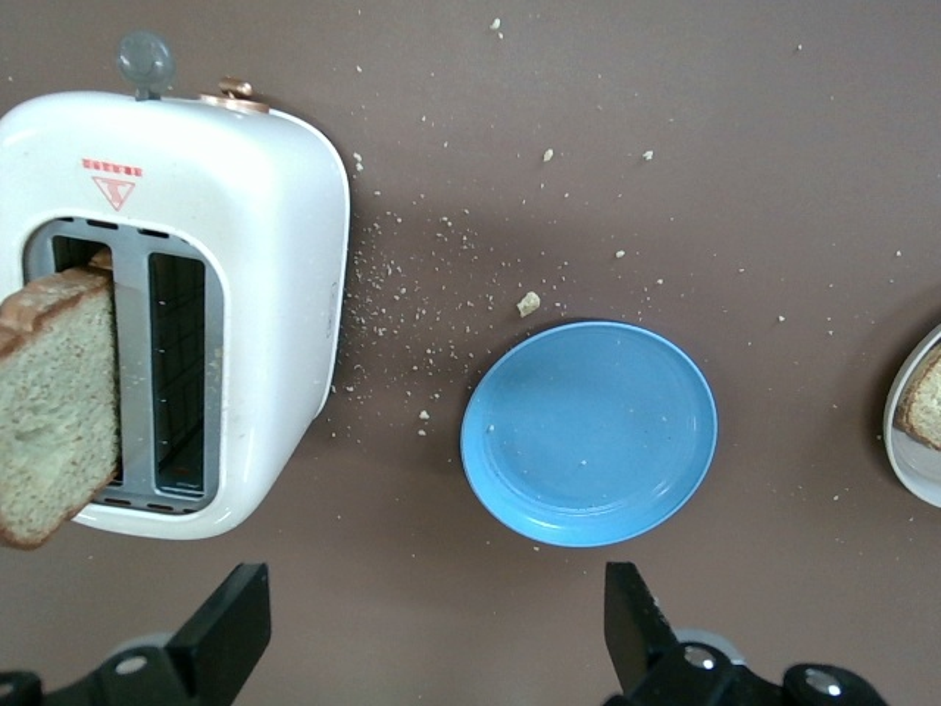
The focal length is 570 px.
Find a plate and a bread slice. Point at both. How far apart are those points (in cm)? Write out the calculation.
Plate: pixel (590, 430), depth ≈ 45.7 cm
Bread slice: pixel (61, 440), depth ≈ 24.7 cm
Gap in the image plane ≈ 27.4 cm
Depth gap = 45.7 − 24.7 = 21.0 cm
Distance = √(gap in the image plane² + depth gap²) = √(27.4² + 21.0²) = 34.5 cm
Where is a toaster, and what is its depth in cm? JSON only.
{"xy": [213, 197], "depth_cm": 24.0}
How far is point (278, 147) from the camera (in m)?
0.276
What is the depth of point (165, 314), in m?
0.280
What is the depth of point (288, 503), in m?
0.488
